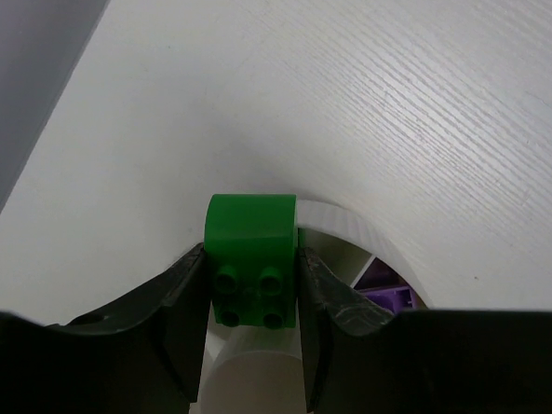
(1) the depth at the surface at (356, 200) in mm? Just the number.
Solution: 239
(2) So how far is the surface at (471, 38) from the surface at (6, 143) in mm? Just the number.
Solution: 340
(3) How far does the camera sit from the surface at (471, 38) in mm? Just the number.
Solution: 212
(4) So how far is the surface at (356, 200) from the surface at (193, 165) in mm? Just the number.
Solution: 114
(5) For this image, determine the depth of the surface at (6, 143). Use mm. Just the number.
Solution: 287
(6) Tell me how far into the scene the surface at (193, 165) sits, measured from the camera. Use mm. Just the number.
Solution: 255
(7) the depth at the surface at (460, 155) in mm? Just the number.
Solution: 223
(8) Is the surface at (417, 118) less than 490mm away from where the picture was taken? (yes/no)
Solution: yes
